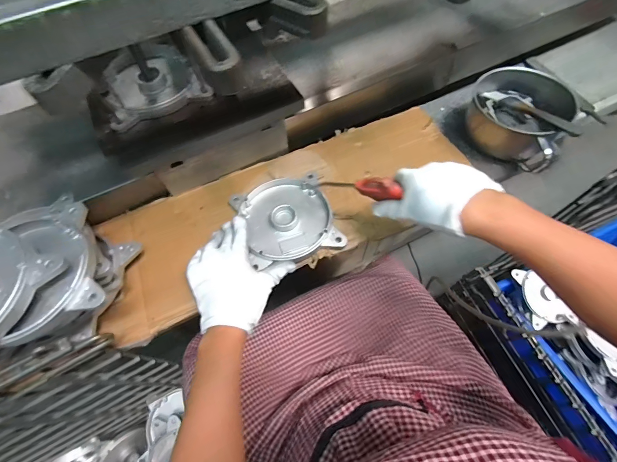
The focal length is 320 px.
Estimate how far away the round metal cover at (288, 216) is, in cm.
48.7
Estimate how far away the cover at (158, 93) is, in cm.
48.1
